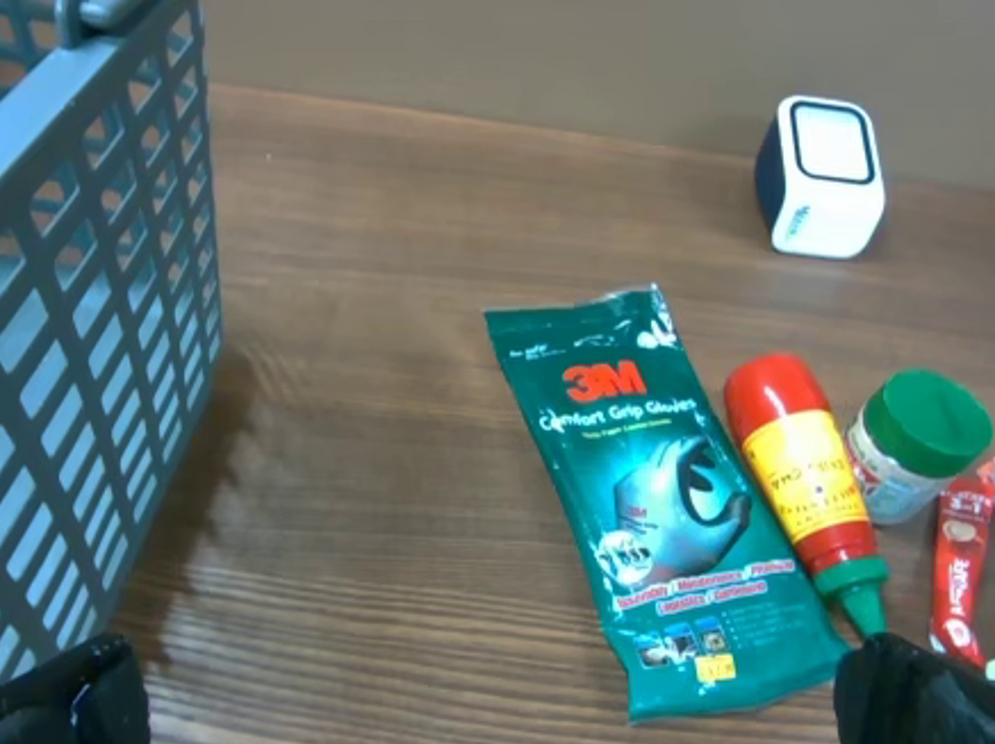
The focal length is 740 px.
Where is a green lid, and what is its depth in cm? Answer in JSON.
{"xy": [927, 422], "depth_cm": 42.5}
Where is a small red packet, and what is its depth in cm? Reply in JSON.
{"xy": [968, 499], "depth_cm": 48.6}
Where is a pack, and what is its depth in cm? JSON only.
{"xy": [725, 640], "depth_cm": 38.8}
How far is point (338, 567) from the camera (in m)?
0.409
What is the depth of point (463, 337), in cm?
53.2
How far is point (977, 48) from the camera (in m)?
0.654
